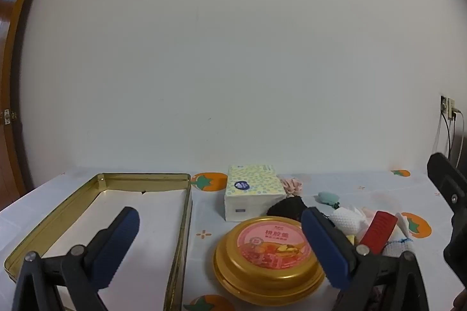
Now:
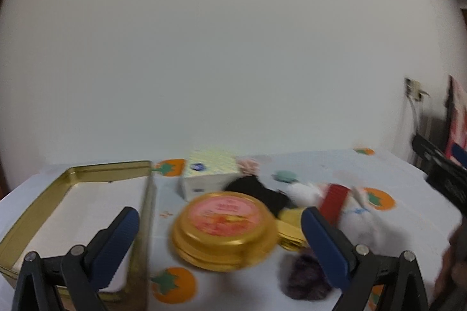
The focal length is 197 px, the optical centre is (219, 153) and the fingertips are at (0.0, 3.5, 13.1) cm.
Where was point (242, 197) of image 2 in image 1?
[292, 224]
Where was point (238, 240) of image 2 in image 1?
[287, 274]
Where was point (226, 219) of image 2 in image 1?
[277, 249]
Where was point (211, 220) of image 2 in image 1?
[261, 249]
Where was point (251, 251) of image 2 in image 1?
[299, 285]
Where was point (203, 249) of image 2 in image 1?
[248, 281]
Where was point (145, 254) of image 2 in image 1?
[181, 279]
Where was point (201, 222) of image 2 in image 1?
[250, 251]
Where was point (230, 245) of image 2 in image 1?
[279, 278]
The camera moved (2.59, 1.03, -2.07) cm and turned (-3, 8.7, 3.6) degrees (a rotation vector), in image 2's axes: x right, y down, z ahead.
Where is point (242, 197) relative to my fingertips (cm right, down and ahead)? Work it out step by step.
Match in image 1: (292, 224)
Lens distortion: too large to triangulate
Depth by eye ≈ 23.4 cm
Right of the camera ≈ 2.9 cm
Down from the camera ≈ 5.4 cm
Offset = (right, down, depth) - fingertips = (2.9, 5.4, 23.4) - (0.0, 3.5, 13.1) = (2.9, 1.9, 10.3) cm
Between the fingers? no
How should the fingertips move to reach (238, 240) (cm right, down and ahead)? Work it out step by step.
Match in image 1: (287, 274)
Lens distortion: too large to triangulate
Depth by eye ≈ 16.5 cm
Right of the camera ≈ 1.7 cm
Down from the camera ≈ 7.9 cm
Offset = (right, down, depth) - fingertips = (1.7, 7.9, 16.5) - (0.0, 3.5, 13.1) = (1.7, 4.4, 3.4) cm
Between the fingers? no
